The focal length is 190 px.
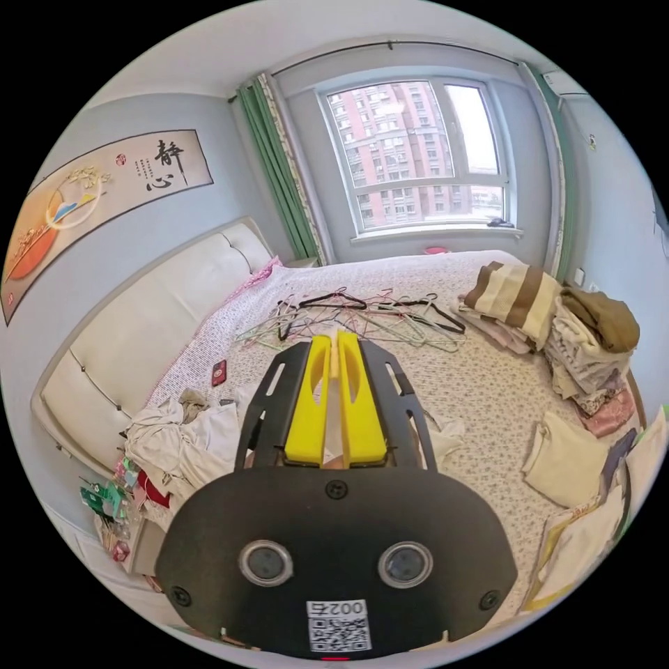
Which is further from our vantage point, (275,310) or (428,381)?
(275,310)

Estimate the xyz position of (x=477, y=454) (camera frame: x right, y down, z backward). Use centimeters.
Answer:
(36.9, 29.8, -38.2)

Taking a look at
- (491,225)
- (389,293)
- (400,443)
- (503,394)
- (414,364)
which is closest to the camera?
(400,443)

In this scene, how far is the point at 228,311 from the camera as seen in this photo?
46.94 inches

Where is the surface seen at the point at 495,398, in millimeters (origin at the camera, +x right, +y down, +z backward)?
(490, 178, -468)

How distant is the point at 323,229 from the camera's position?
6.329ft

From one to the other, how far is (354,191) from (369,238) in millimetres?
592

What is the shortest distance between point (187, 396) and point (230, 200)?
177.9cm

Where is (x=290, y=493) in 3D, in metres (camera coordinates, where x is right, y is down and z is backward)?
(-0.013, 0.042, -0.044)

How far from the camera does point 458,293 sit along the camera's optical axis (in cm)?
84.9

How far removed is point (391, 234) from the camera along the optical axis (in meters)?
1.904

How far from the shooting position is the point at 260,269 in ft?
5.045

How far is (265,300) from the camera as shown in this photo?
4.398 ft

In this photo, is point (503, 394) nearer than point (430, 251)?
Yes

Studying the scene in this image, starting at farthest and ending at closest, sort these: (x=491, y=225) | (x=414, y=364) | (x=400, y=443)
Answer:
(x=491, y=225) > (x=414, y=364) > (x=400, y=443)

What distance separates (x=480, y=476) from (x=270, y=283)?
5.533ft

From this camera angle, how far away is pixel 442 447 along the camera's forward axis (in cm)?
43.1

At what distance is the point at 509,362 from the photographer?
1.736ft

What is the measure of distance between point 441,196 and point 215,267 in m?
2.352

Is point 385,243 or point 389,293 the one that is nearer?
point 389,293

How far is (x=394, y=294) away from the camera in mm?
991

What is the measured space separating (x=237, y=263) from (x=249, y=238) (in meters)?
0.340

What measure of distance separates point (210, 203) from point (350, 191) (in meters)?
1.448
